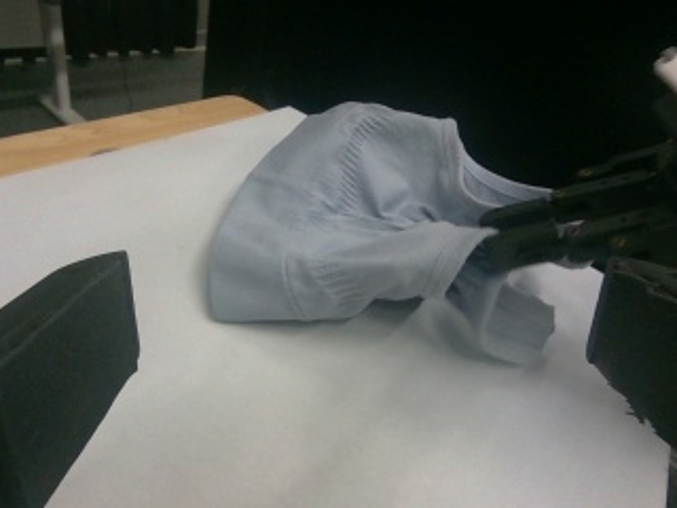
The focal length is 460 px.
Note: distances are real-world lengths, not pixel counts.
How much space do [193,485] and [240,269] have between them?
0.440ft

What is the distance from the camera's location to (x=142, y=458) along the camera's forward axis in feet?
0.720

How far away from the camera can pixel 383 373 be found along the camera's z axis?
30.2cm

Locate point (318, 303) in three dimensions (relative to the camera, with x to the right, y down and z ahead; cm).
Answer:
(-1.4, 3.3, 30.4)

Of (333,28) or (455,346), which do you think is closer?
(455,346)

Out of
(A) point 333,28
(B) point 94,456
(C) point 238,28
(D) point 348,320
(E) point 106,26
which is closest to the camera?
(B) point 94,456

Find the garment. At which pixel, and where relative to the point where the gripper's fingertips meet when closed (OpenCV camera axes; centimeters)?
[348,223], offset (0.1, -2.5, 22.8)

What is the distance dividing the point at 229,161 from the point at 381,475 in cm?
33.0

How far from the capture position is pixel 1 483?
55 mm

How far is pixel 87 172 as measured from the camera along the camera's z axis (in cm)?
38.8

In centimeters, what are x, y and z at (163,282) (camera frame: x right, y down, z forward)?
(-12.0, 2.0, 31.2)

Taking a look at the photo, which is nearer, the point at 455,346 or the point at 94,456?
the point at 94,456

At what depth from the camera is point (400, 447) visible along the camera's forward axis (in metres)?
0.263

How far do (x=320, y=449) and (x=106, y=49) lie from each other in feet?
7.878

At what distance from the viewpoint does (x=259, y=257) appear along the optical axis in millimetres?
304

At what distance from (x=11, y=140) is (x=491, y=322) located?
467 millimetres

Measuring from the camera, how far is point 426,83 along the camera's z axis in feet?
3.099

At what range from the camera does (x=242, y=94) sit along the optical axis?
1507mm
